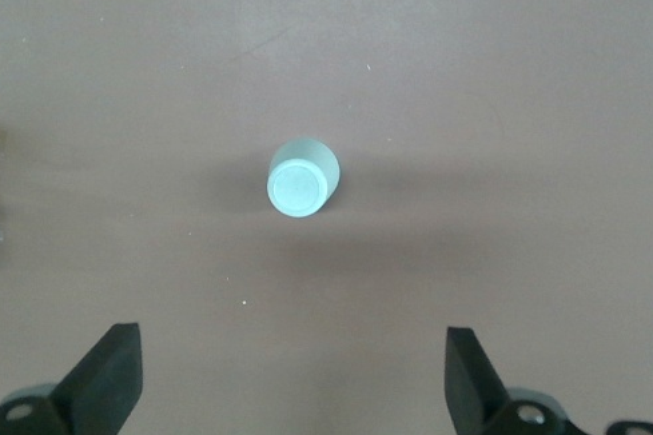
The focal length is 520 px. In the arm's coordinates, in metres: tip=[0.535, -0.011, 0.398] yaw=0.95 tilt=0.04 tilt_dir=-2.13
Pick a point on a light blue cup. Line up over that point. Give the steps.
Light blue cup: at (305, 166)
Spot straight below the gripper: (332, 168)
Offset right in the picture ≈ -0.024 m
Offset up in the picture ≈ 0.009 m
Picture right, in the arm's axes = (cos(yaw), sin(yaw)) = (cos(0.95), sin(0.95)) = (0.582, 0.813)
Picture up, in the arm's axes = (-sin(yaw), cos(yaw)) = (-0.813, 0.582)
Move = offset right · picture right + offset up · picture up = -0.024 · (0.582, 0.813) + 0.009 · (-0.813, 0.582) = (-0.021, -0.014) m
Target = tip + move = (0.535, -0.011) + (-0.021, -0.014) = (0.514, -0.025) m
Distance to move = √((-0.021)² + (-0.014)²) = 0.025 m
Lined up already (within 0.02 m)? 0.025 ≥ 0.02, so no
